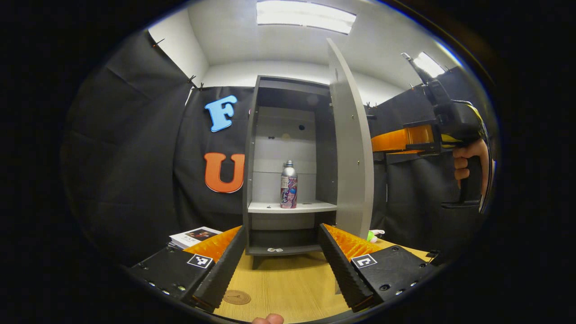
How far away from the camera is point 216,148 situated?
90.8cm

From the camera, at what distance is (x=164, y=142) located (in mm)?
721

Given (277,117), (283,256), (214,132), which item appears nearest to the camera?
(283,256)

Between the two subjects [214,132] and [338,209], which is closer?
[338,209]

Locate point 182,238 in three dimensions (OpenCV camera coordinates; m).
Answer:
(-0.468, 0.387, 0.438)

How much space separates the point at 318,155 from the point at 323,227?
63.5 centimetres

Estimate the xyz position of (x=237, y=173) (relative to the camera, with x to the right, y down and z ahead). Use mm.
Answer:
(-309, 75, 882)

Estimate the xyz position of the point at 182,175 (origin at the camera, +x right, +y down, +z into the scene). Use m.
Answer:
(-0.731, 0.104, 0.819)

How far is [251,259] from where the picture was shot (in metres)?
0.54

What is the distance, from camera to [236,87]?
1.07m

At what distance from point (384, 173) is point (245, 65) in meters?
2.29

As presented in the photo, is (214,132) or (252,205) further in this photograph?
(214,132)

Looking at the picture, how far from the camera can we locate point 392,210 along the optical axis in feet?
3.11

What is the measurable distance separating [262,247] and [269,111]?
781 millimetres

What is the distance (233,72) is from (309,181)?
6.347ft

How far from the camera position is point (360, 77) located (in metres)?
1.58

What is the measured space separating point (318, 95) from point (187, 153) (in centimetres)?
93.3

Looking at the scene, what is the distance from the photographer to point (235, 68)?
1.57 m

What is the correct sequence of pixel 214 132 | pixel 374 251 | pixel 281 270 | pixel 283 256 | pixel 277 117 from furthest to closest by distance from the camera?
pixel 214 132 → pixel 277 117 → pixel 283 256 → pixel 281 270 → pixel 374 251

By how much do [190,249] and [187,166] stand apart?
0.97m

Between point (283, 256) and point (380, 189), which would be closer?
point (283, 256)

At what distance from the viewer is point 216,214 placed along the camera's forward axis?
0.82 meters

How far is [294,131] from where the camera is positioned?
796 mm
